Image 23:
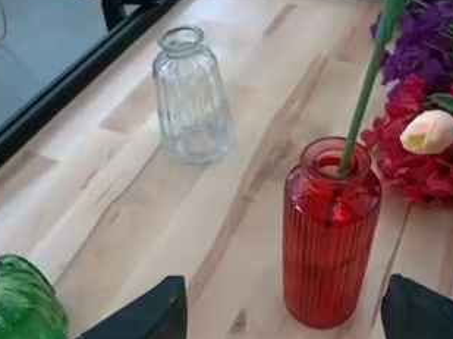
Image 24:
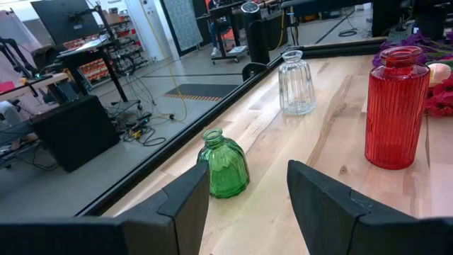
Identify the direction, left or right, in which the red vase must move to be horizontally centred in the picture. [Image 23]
left

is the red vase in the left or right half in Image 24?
right

